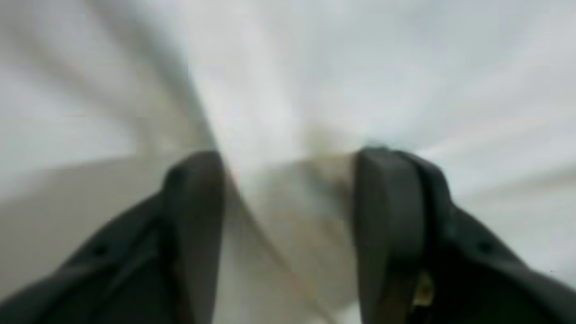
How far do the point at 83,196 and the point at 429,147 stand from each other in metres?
0.11

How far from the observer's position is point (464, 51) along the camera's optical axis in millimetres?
122

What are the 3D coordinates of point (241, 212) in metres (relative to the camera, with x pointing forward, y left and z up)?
(0.138, 0.015, -0.016)

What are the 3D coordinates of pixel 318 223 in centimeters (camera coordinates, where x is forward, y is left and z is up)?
(13.5, -1.0, -1.9)

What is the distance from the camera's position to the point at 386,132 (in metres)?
0.13

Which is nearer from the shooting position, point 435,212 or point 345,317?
point 435,212

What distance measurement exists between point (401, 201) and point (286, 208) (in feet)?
0.18

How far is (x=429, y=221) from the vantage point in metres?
0.09

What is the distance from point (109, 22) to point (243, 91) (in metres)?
0.05

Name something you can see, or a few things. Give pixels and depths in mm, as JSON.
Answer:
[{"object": "T-shirt", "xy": [421, 32], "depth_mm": 123}]

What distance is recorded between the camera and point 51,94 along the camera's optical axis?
0.485 ft

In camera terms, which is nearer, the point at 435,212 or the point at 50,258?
the point at 435,212

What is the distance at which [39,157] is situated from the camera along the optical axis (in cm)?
15.2

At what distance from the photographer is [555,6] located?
0.377 ft

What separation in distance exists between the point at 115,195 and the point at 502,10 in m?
0.13

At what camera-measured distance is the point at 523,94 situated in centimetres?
12.0

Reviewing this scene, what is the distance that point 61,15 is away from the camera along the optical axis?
0.14m
